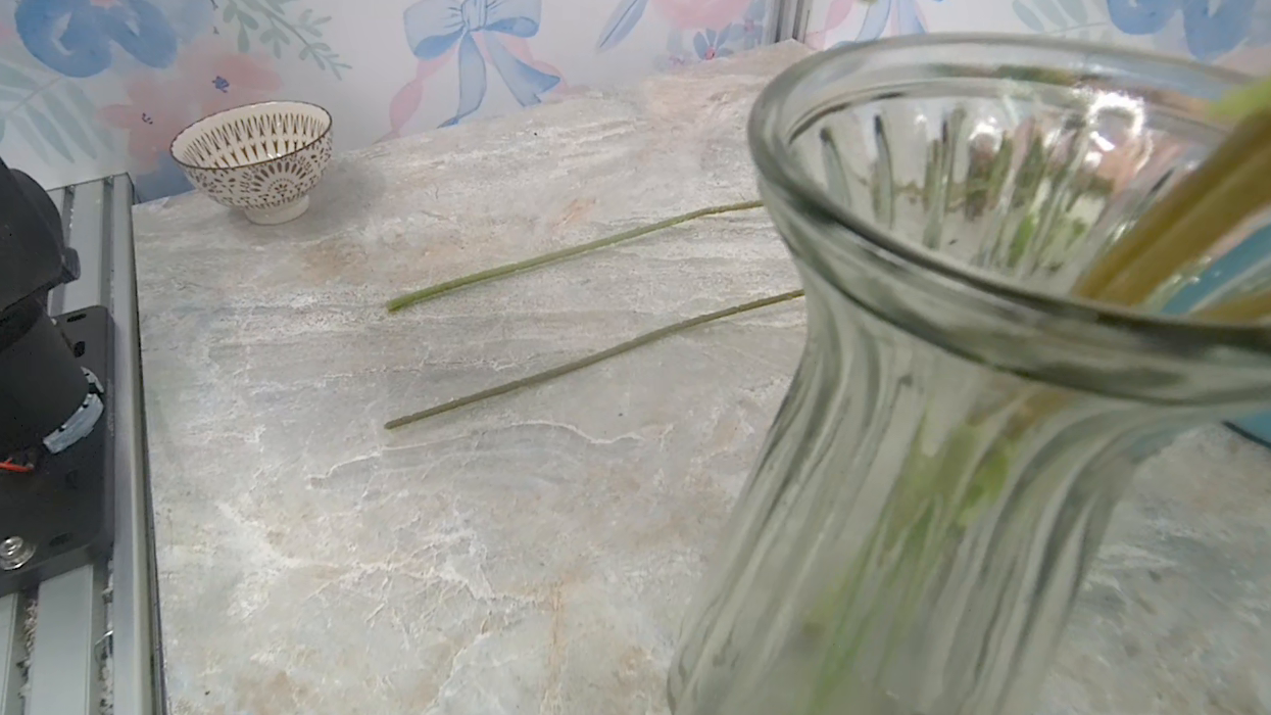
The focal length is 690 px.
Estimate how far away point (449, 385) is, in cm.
39.3
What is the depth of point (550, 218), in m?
0.526
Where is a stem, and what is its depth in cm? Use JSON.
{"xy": [514, 268], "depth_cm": 47.7}
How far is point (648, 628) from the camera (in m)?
0.283
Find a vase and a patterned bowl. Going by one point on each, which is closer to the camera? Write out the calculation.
Vase: at (956, 160), depth: about 14.7 cm
Patterned bowl: at (248, 135), depth: about 55.0 cm
Compare the depths: 14.7 < 55.0
Closer: vase
